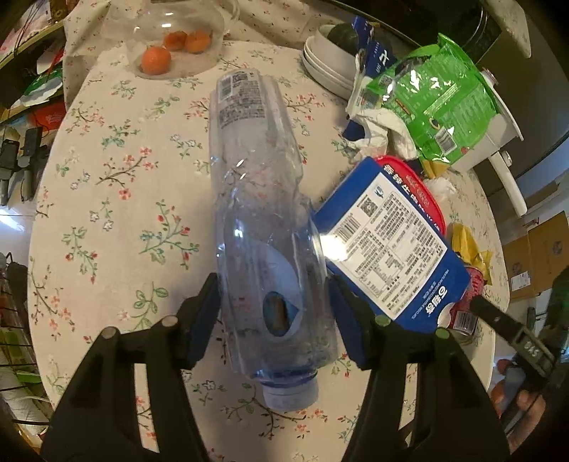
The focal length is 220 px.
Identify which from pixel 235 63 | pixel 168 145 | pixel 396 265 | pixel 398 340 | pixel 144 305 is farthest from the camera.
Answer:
pixel 235 63

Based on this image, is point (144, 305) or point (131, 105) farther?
point (131, 105)

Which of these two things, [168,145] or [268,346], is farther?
[168,145]

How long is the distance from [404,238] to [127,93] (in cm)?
32.2

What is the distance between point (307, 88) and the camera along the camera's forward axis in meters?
0.26

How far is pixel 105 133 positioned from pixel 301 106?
0.23 m

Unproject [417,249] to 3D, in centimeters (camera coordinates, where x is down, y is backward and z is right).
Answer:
(1.9, -14.6, 11.2)

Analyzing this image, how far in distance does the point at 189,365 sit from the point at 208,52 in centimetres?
36.4

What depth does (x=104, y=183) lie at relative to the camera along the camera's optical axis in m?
0.14

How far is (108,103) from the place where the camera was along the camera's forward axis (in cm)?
16.8

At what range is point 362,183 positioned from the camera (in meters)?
0.15

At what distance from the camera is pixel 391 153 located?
8.15 inches

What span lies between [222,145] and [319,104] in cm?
19.3

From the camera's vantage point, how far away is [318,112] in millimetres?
241

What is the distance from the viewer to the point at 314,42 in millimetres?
226

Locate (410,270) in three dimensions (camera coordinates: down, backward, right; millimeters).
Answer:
(35, -144, 106)

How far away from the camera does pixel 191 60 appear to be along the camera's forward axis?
22.4cm

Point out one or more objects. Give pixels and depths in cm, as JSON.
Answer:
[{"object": "crushed bottle", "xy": [260, 213], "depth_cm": 10.3}, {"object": "blue carton", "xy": [388, 249], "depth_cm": 14.7}]
